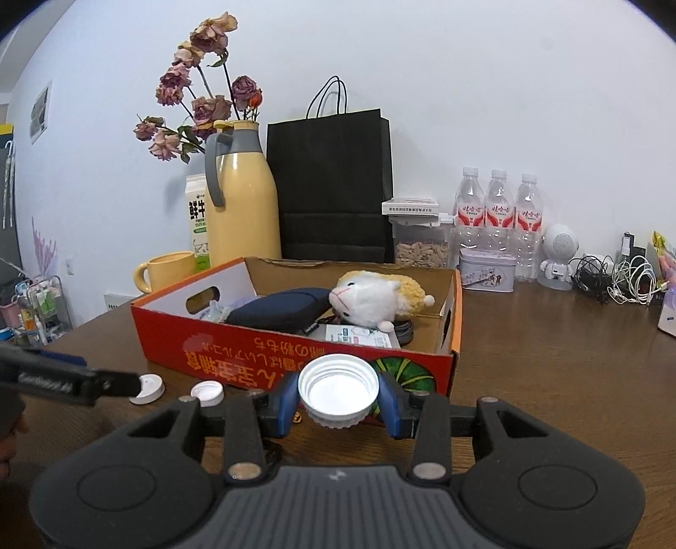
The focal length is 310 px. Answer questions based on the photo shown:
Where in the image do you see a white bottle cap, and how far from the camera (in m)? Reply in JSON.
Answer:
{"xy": [338, 389], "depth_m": 0.122}

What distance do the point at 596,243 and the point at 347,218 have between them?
57.4cm

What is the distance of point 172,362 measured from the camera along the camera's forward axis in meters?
0.30

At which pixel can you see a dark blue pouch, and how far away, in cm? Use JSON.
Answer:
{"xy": [279, 312], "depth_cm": 25.6}

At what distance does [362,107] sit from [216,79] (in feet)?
1.45

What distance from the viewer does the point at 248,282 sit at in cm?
49.4

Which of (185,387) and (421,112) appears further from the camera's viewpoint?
(421,112)

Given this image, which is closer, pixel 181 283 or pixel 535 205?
pixel 181 283

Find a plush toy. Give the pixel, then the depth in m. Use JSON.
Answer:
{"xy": [376, 302], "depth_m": 0.276}

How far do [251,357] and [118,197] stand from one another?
1.11m

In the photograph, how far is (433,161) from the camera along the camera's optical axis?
0.60 metres

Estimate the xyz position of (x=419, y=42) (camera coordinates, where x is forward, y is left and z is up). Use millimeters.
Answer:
(495, -180, 582)

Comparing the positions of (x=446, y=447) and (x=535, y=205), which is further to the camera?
(x=535, y=205)

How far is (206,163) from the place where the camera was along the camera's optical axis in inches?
17.15

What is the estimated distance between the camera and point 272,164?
0.61 metres

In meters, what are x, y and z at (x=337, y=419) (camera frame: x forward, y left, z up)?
(0.112, 0.000, -0.043)

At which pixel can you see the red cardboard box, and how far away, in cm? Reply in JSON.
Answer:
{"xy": [237, 359], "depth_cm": 25.2}

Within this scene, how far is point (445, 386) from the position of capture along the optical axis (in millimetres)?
195

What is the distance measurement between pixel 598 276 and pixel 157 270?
33.50 inches

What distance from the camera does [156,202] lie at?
86.6cm

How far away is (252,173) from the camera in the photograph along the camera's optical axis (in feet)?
1.63

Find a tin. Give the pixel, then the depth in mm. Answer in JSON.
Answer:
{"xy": [486, 270], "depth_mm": 512}
